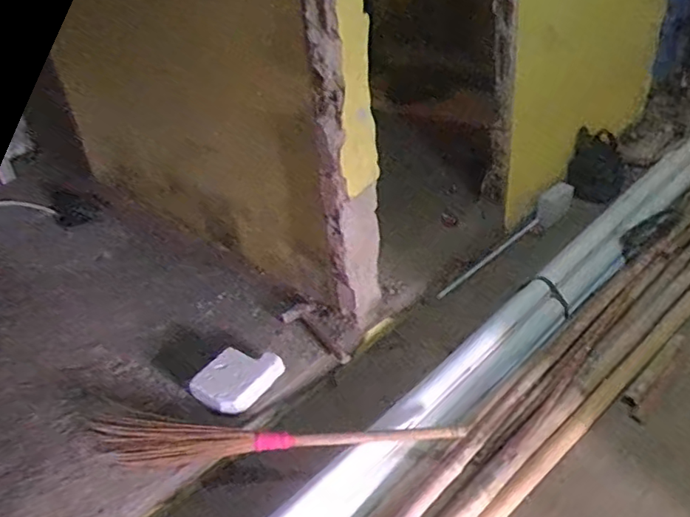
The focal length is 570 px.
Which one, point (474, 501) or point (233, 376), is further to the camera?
point (233, 376)

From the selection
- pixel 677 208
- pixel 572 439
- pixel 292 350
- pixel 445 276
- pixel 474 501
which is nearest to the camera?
pixel 474 501

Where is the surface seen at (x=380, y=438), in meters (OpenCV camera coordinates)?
(0.103, 0.518, 1.644)

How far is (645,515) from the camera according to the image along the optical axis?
1.493 m

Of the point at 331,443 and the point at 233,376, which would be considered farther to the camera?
the point at 233,376

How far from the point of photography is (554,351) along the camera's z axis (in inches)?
75.58

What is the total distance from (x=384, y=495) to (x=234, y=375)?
58.8 cm

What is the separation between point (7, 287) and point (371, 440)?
59.00 inches

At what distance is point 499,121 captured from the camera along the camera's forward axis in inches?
92.59

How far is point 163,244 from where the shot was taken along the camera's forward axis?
2179 mm

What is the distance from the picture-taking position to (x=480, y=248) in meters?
2.373

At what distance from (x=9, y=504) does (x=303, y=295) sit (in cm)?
108.3

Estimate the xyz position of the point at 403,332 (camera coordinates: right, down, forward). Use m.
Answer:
(0.230, 0.290, 2.234)

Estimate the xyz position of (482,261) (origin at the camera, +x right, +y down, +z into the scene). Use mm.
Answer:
(575, 14, 2384)

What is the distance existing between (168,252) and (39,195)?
0.678 meters

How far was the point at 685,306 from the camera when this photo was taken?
7.016 feet

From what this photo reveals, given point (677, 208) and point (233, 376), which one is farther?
point (677, 208)

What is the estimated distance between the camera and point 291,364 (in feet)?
6.197

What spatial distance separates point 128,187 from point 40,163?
1.385 feet

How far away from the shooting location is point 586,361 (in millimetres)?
1897

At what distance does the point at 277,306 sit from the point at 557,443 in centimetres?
106.9

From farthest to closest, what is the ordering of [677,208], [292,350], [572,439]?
[677,208] → [292,350] → [572,439]

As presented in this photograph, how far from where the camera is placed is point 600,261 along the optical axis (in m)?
2.318
